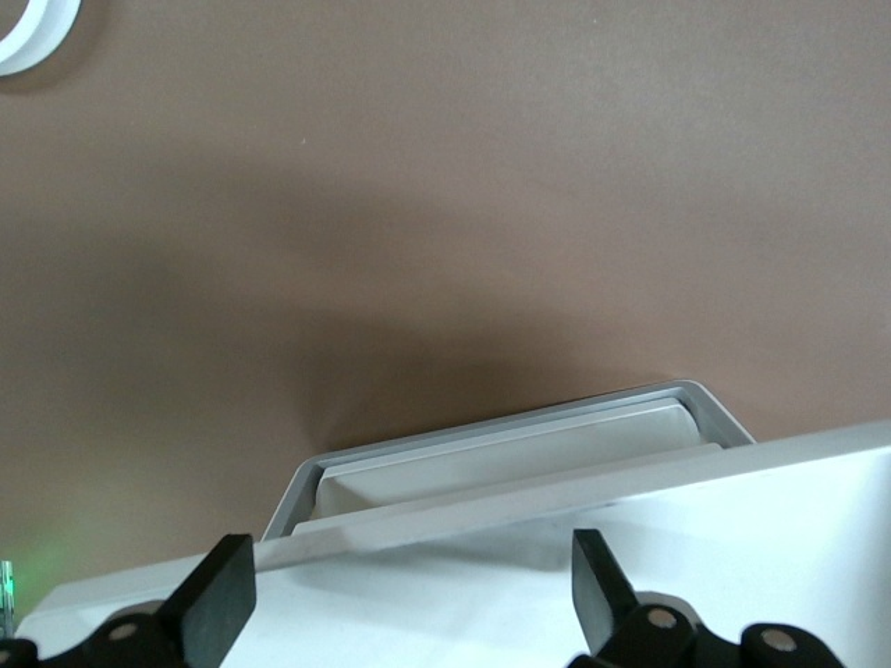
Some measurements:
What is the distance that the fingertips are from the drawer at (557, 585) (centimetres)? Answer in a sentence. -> From the end effector fingertips to the drawer at (557, 585) it is 4.8 cm.
